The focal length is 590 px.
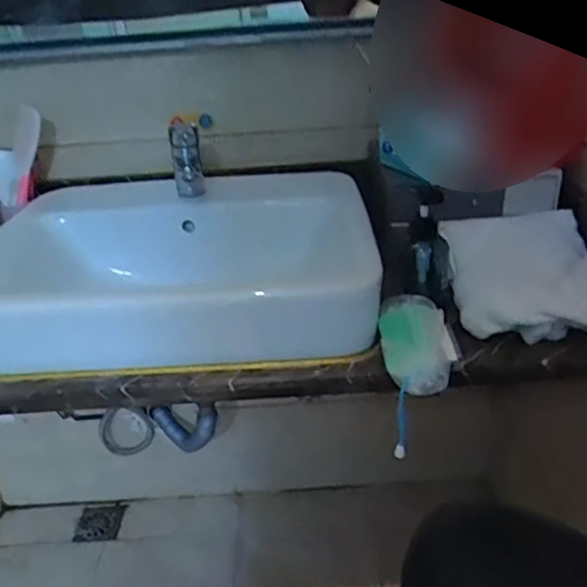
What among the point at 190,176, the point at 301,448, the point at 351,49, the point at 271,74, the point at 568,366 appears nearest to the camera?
the point at 568,366

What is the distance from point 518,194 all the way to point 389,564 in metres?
0.866

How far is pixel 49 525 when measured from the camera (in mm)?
1391

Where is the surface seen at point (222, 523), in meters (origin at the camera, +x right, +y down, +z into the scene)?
(-0.153, 0.496, 1.272)

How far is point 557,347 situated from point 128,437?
947mm

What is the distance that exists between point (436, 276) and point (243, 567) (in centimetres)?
82.7

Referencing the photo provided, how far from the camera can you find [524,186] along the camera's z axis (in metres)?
0.832

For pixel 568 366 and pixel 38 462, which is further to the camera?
pixel 38 462

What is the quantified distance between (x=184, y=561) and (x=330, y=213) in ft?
2.804

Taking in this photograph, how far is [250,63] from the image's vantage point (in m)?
1.246

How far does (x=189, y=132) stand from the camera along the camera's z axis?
0.900m

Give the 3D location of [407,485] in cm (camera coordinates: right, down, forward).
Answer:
(26.1, 44.0, 135.0)

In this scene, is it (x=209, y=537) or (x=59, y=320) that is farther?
(x=209, y=537)

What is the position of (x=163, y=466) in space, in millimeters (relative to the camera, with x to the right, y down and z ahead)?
(-317, 421, 1437)

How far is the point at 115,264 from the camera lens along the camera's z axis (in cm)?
95.4

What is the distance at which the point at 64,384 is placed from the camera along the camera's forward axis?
0.678 meters

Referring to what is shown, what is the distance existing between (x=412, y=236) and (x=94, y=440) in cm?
100.7

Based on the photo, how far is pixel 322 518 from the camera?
52.23 inches

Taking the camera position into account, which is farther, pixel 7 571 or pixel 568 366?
pixel 7 571

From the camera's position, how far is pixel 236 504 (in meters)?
1.290

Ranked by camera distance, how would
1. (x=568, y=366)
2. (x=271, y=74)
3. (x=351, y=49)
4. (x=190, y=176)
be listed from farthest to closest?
1. (x=271, y=74)
2. (x=351, y=49)
3. (x=190, y=176)
4. (x=568, y=366)

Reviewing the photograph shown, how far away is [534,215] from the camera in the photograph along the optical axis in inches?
33.29

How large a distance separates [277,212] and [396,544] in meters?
0.885
